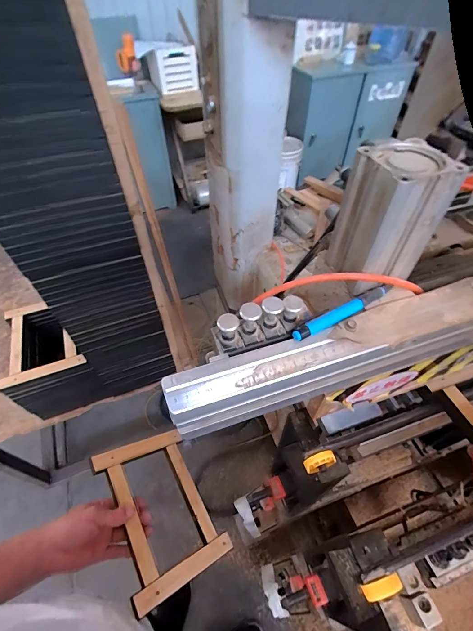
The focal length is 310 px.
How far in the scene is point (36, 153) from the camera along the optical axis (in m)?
0.380

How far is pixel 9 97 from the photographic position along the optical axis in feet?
1.102

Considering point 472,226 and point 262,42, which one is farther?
point 472,226

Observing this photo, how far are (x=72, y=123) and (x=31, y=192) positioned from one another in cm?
10.5

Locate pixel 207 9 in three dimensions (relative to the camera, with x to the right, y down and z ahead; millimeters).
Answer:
(-52, -541, 568)

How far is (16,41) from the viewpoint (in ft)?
1.080

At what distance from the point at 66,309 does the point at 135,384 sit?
1.101 ft

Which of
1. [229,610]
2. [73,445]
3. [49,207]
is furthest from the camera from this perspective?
[73,445]

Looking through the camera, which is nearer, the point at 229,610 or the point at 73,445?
the point at 229,610

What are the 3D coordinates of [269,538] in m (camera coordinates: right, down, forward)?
(0.138, 0.925, 1.252)

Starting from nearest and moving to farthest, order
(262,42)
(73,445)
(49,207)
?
(49,207) < (262,42) < (73,445)

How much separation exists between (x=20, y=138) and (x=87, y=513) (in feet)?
1.649

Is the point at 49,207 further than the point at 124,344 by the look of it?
No

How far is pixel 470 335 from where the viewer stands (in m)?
0.373

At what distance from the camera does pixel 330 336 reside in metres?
0.290

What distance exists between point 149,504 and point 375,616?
103.0 centimetres

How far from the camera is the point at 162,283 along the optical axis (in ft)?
2.241

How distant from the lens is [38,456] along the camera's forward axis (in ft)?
4.916

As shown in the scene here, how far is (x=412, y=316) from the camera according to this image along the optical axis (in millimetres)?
309

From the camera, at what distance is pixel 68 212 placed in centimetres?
45.1

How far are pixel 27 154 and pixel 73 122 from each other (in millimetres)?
69

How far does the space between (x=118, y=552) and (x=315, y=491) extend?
1.481 ft

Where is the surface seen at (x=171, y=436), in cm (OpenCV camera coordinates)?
(-13.4, 25.3, 63.3)
